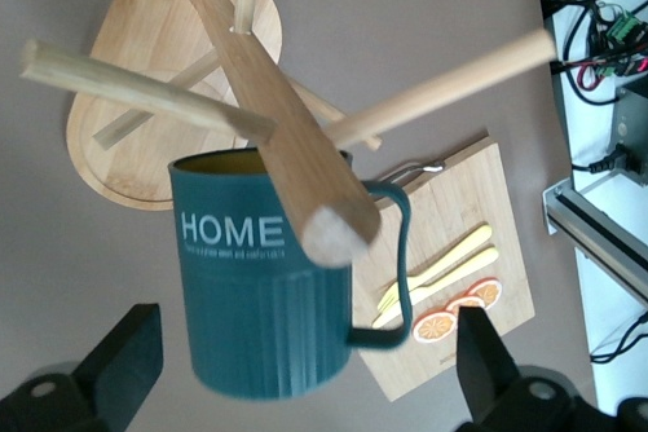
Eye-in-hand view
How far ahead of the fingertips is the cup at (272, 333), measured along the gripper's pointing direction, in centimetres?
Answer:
Approximately 3.3 cm.
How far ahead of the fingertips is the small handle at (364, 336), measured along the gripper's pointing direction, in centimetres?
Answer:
Approximately 5.9 cm.
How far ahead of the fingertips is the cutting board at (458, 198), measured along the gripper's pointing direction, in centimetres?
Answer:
Approximately 38.1 cm.
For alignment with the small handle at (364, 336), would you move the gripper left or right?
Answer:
Right.
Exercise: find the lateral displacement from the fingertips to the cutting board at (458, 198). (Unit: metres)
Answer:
Right 0.138 m.
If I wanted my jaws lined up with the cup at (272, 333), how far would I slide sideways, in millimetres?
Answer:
Left 17 mm.
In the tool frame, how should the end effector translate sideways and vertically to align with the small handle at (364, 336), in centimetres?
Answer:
Right 2.1 cm, down 3.0 cm.
